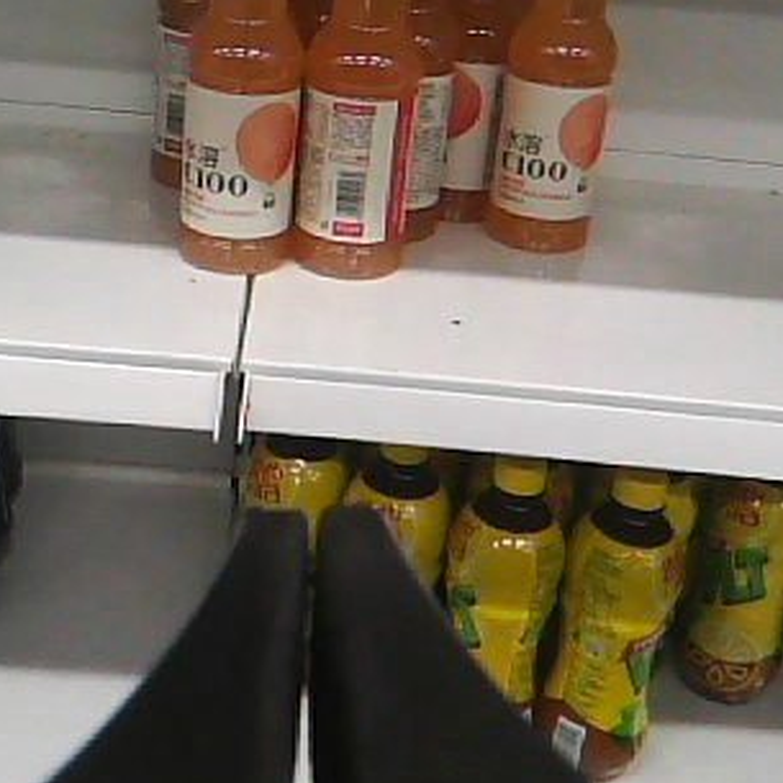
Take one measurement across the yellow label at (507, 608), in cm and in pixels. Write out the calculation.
Actual span: about 5.8 cm
Opposite edges: (448, 598), (547, 615)
Apparent span = sqrt((547 - 448)^2 + (615 - 598)^2) = 100 px
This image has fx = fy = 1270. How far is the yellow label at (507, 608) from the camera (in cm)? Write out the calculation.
Distance = focal length * actual span / apparent span = 1270 * 5.8 / 100 = 73.7 cm
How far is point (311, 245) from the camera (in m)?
0.714
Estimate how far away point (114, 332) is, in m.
0.632
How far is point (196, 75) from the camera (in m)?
0.673
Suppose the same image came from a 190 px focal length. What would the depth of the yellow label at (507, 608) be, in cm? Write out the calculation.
Distance = focal length * actual span / apparent span = 190 * 5.8 / 100 = 11.0 cm
